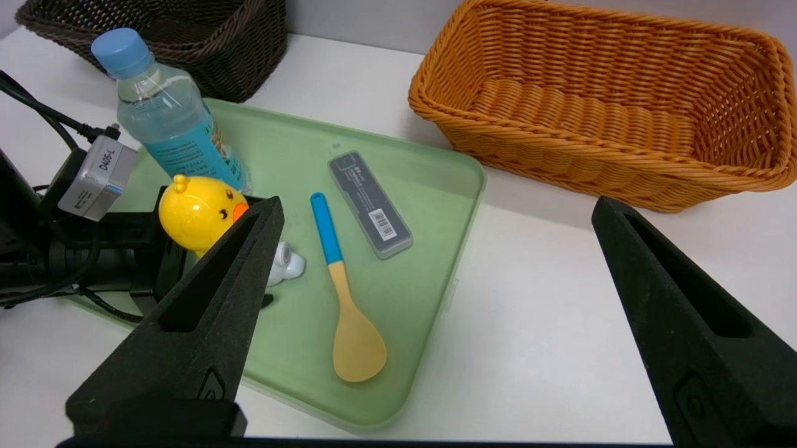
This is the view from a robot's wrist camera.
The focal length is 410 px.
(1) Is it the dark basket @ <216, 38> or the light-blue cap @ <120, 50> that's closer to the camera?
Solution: the light-blue cap
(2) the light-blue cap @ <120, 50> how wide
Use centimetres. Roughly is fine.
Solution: 3 cm
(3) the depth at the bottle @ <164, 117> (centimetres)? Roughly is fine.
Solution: 31 cm
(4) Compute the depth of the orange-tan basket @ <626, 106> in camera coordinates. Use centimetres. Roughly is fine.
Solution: 43 cm
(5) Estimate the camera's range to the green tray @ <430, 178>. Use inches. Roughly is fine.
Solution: 16 in
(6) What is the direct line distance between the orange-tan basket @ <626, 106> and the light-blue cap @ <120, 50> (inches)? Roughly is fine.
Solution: 18 in
